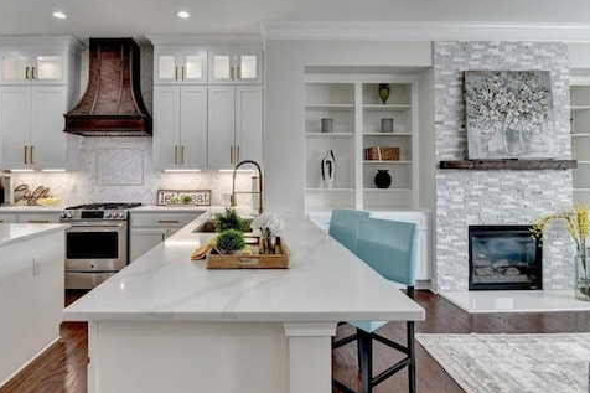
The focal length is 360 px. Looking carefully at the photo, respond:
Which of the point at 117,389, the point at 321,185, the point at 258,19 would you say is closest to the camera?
the point at 117,389

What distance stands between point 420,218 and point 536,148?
1468 mm

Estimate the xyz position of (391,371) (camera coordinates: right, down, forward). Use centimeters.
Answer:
(50, 92, 201)

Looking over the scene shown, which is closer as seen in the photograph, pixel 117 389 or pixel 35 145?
pixel 117 389

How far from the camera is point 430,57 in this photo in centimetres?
405

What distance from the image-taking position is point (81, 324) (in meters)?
3.14

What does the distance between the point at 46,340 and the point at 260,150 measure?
277cm

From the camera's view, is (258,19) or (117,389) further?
(258,19)

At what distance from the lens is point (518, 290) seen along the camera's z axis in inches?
168

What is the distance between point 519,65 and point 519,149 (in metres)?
0.95

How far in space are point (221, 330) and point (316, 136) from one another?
3.80 metres

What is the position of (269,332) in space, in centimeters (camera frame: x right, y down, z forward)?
(-8, 41, 111)

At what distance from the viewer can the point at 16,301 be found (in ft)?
7.24

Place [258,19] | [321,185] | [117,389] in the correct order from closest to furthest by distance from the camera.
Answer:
[117,389]
[258,19]
[321,185]

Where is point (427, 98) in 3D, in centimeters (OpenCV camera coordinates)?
(152, -114, 425)

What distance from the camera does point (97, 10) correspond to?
3.40 metres

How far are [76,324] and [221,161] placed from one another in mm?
2212

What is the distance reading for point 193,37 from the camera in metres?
4.16

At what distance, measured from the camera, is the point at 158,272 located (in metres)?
1.36

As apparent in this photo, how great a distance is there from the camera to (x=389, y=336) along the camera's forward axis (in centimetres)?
298

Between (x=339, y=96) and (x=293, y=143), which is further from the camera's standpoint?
(x=339, y=96)

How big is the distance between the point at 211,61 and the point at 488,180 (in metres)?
3.47

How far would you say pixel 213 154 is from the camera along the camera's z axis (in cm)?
432
